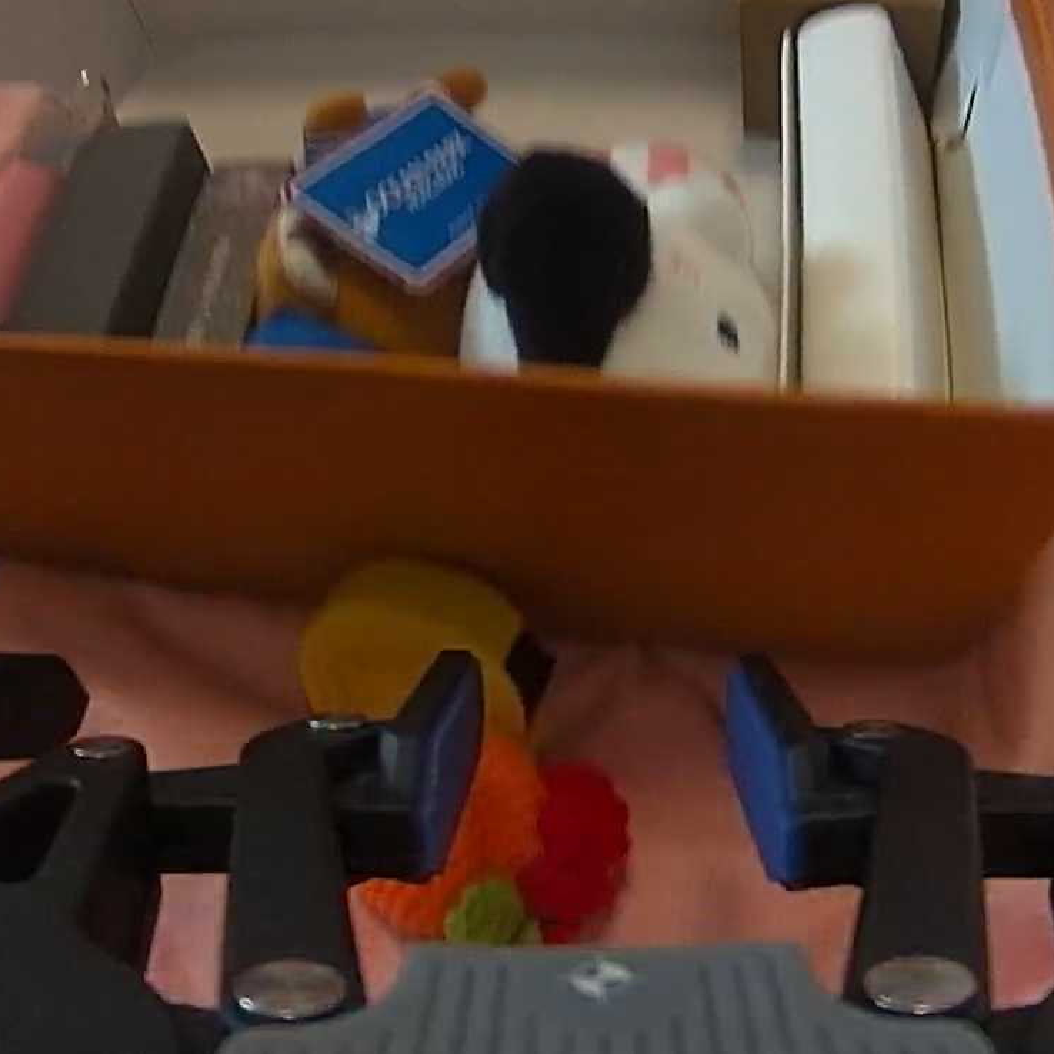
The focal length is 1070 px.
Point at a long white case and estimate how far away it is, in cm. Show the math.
Pixel: (866, 207)
Edges: (786, 201), (936, 201)
Size in pixels = 936 - 786 = 150 px
True size ≈ 3.7 cm
Distance from the camera = focal length * true size / size in pixels = 1070 * 3.7 / 150 = 26.4 cm
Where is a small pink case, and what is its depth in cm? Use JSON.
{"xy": [6, 229], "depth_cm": 23.1}
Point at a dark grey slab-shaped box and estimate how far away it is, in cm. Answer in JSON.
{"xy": [120, 229], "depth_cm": 23.0}
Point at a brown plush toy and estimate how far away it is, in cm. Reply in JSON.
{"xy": [327, 279], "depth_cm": 21.1}
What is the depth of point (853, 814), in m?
0.09
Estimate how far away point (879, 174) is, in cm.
24.5
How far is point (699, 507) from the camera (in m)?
0.18
